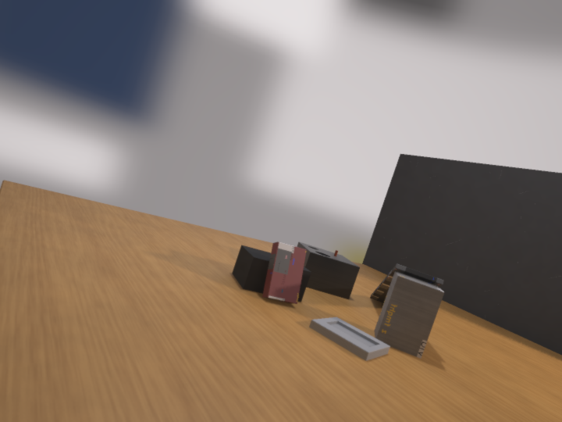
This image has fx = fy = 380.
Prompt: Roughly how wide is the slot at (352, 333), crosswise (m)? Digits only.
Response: 0.028

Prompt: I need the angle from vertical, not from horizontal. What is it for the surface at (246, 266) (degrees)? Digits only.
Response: 1

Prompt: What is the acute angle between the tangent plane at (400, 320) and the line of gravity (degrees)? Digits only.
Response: 0

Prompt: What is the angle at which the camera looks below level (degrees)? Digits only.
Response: 2

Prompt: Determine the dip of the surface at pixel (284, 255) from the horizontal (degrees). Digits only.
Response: 70

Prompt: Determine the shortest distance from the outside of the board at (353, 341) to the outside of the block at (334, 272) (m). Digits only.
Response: 0.152

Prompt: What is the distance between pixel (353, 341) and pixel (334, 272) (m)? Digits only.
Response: 0.232

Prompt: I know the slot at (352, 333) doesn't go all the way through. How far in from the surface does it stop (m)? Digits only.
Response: 0.003

